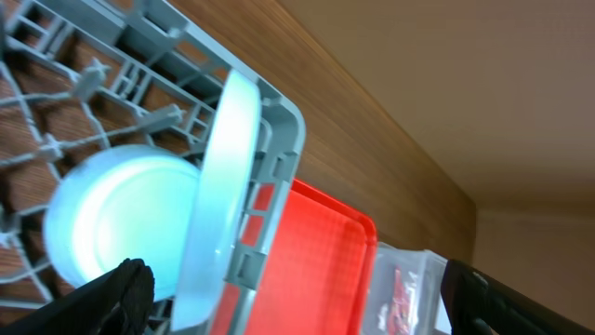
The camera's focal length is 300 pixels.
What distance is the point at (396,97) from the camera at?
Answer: 53.8 centimeters
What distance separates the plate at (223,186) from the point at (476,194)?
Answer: 91.5 centimeters
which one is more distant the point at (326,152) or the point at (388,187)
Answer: the point at (388,187)
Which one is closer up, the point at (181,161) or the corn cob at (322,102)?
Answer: I can't tell, because I don't see any corn cob.
